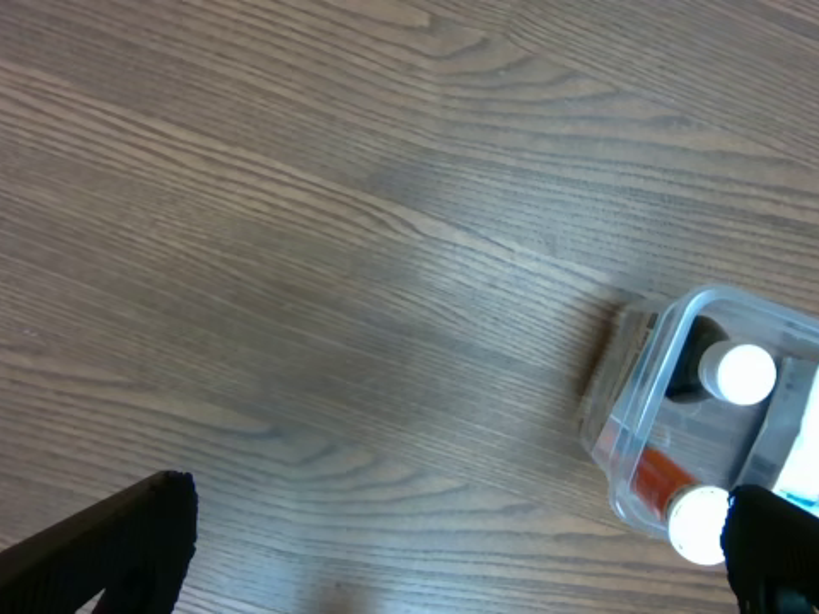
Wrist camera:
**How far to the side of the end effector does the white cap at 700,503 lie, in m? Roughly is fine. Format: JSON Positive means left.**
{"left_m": -0.11}

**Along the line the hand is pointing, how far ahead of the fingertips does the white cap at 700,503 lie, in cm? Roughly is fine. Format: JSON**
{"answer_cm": 11}

